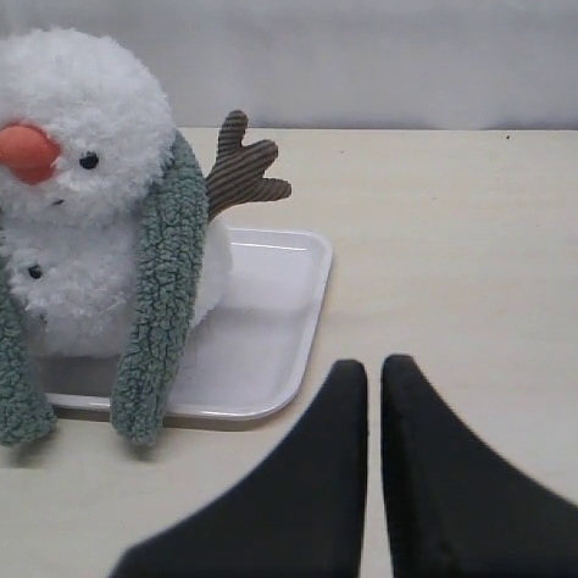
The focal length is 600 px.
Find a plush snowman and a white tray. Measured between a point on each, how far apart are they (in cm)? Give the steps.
Plush snowman: pixel (78, 128), depth ≈ 28.4 cm
White tray: pixel (266, 334), depth ≈ 40.2 cm
Offset in the image plane ≈ 13.2 cm
Depth offset = 40.2 - 28.4 = 11.8 cm
Distance = √(offset in the image plane² + depth offset²) = √(13.2² + 11.8²) = 17.7 cm
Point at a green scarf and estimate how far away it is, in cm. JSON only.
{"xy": [161, 285], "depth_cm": 30.6}
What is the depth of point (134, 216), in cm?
31.7
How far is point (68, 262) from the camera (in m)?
0.313
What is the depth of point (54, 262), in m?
0.313
